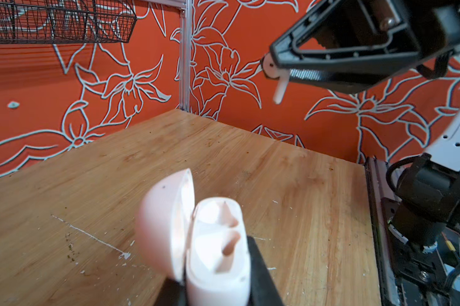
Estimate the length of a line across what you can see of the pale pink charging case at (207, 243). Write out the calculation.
Physical size ≈ 3.1 cm
Opposite edges: (167, 275), (242, 218)
Apparent size = √((242 - 167)² + (275 - 218)²) = 94 px
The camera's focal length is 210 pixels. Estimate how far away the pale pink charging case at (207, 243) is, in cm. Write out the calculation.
Distance = focal length × physical size / apparent size = 210 × 3.1 / 94 = 6.9 cm
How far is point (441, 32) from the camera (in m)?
0.125
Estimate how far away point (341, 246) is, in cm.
36.9
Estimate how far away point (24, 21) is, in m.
0.434
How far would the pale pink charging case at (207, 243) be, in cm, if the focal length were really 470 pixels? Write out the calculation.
Distance = focal length × physical size / apparent size = 470 × 3.1 / 94 = 15.5 cm
